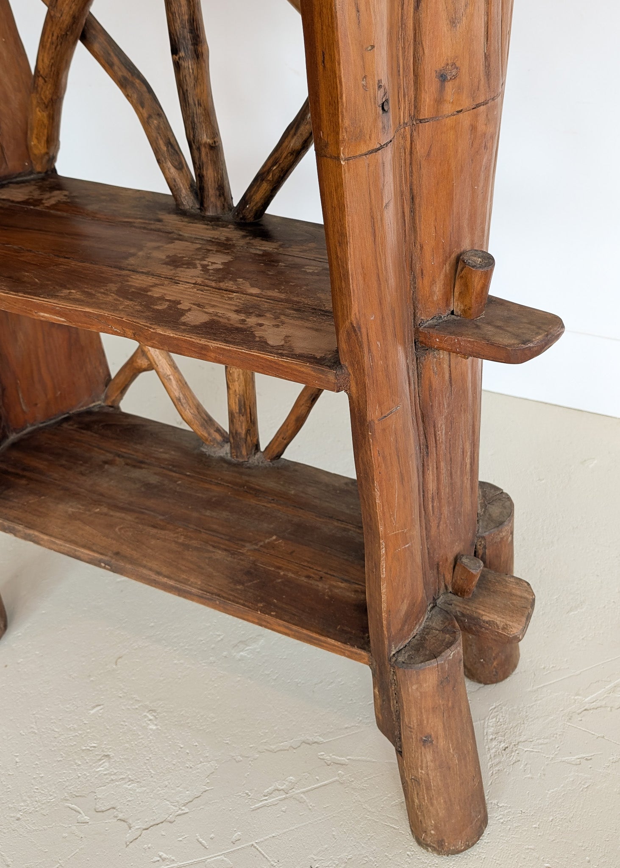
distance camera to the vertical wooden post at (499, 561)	4 ft
